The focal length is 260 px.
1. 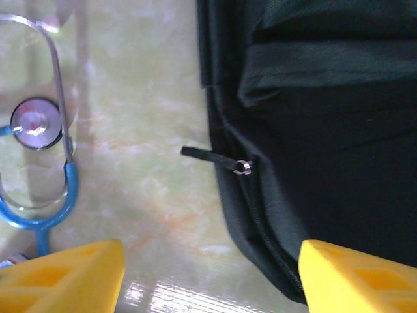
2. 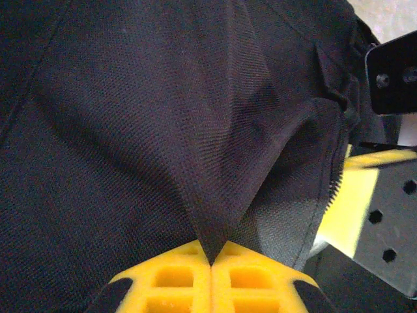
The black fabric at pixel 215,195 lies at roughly 83 millimeters from the camera.
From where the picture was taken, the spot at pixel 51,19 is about 92 millimeters away.
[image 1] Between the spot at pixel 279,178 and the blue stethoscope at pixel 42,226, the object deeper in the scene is the blue stethoscope at pixel 42,226.
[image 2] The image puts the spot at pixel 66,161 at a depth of 90 millimeters.
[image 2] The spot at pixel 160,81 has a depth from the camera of 87 millimeters.
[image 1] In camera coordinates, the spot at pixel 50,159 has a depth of 227 millimeters.
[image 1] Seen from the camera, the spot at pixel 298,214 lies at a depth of 179 millimeters.
